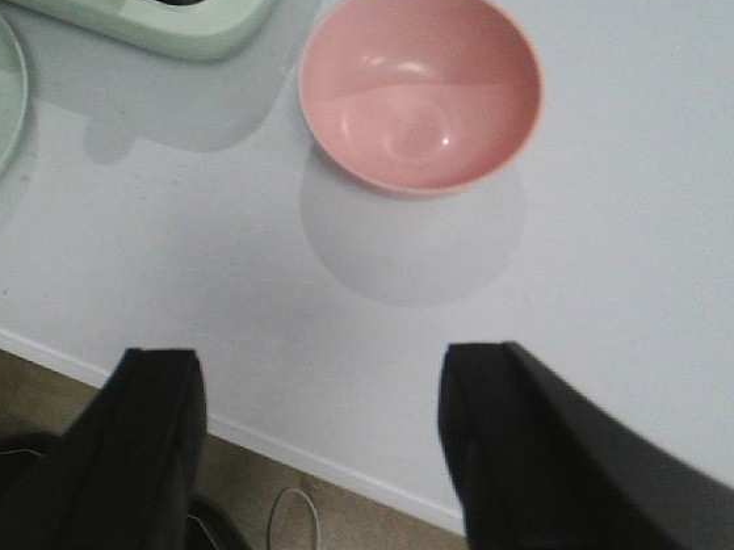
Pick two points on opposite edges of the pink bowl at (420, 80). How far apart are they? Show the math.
Physical span ≈ 13.2 cm
Edge pixels: (318, 141), (518, 31)
Span in the image = sqrt((518 - 318)^2 + (141 - 31)^2) = 228 px
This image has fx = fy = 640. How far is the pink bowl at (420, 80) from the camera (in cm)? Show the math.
Distance = focal length * physical span / span in the image = 640 * 13.2 / 228 = 37.1 cm
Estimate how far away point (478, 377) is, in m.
0.102
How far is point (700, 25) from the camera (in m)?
0.438
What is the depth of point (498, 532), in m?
0.081
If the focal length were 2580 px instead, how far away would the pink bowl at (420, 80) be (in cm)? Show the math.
Distance = focal length * physical span / span in the image = 2580 * 13.2 / 228 = 149.4 cm
